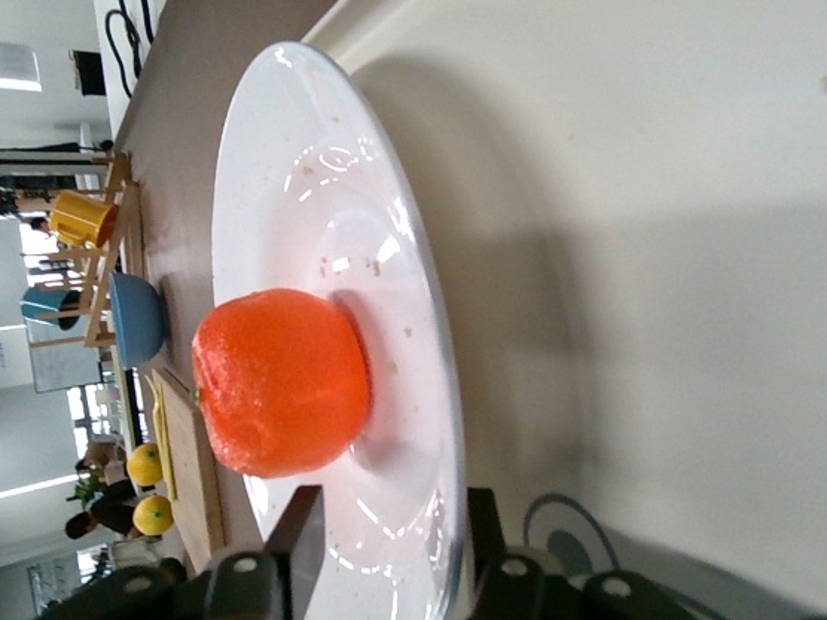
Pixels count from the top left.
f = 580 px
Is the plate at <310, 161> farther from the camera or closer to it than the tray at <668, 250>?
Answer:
farther
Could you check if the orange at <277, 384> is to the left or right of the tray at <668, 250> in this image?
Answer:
left
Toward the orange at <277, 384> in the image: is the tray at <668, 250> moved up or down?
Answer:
down
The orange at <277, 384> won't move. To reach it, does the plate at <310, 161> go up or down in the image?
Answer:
down
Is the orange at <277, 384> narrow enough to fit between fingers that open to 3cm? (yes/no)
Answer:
no
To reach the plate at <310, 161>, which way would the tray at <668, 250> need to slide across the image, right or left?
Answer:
left
